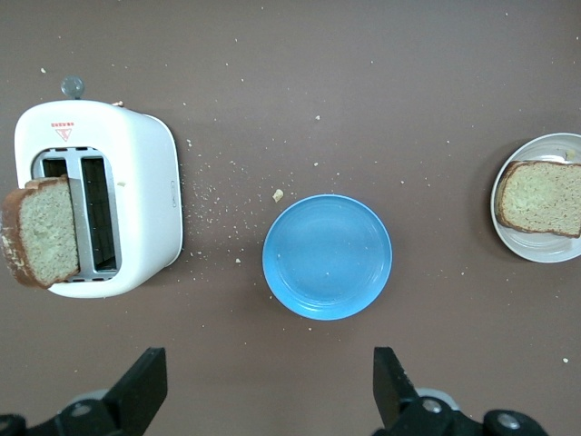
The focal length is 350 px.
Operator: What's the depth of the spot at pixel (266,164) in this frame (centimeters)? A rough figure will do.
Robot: roughly 54cm
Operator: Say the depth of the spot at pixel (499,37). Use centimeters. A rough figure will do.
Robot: roughly 52cm
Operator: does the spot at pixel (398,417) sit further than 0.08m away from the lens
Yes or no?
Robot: yes
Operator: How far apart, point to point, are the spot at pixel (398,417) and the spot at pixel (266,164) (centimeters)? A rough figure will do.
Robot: roughly 46cm
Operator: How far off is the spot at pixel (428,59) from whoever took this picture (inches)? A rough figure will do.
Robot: roughly 20in
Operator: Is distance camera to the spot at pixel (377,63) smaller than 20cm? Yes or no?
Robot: no
